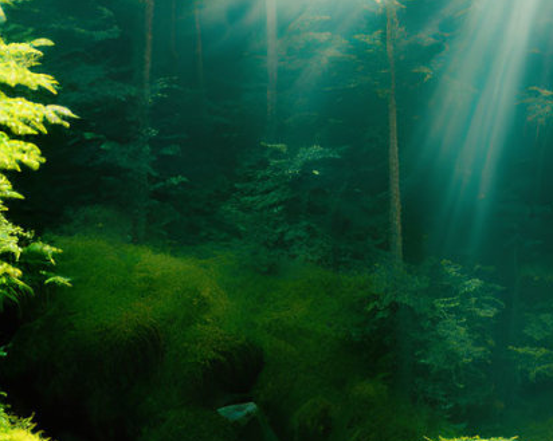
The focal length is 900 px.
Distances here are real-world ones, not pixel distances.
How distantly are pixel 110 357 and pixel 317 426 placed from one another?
3.14m

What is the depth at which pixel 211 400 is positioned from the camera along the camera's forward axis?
13.0 meters

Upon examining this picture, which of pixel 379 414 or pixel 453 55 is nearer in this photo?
pixel 379 414

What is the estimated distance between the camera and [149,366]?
13.3 meters

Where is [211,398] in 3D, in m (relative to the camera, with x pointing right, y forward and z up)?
(-0.94, 13.05, -2.59)

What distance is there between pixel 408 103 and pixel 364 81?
1.18 metres

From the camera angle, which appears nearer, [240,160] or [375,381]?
[375,381]

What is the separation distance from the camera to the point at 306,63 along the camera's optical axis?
63.1ft

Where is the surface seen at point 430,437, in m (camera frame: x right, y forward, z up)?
(2.11, 12.09, -3.00)

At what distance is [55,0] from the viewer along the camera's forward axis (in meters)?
20.2

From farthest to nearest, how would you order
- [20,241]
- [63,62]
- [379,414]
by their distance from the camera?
[63,62]
[20,241]
[379,414]

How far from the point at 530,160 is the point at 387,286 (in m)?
5.06

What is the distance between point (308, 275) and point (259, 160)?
3378mm

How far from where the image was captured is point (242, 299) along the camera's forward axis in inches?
582

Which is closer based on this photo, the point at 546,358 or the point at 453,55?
the point at 546,358

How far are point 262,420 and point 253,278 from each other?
10.6 feet

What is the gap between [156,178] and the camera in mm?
18591

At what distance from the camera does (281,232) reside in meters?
16.1

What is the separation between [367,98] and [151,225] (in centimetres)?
482

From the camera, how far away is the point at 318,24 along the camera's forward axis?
18944mm

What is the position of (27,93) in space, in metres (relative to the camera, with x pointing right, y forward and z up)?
(-4.64, 18.39, 2.33)

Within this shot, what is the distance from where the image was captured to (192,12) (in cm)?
2225

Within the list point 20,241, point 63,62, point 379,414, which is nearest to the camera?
point 379,414
